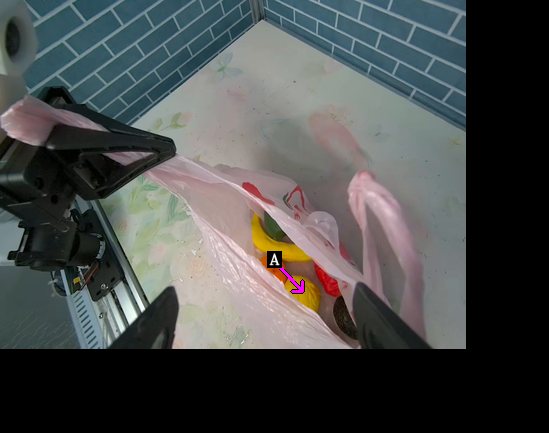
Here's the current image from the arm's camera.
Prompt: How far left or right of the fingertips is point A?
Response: Right 7.0 cm.

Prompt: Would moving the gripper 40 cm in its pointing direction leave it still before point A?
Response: No.

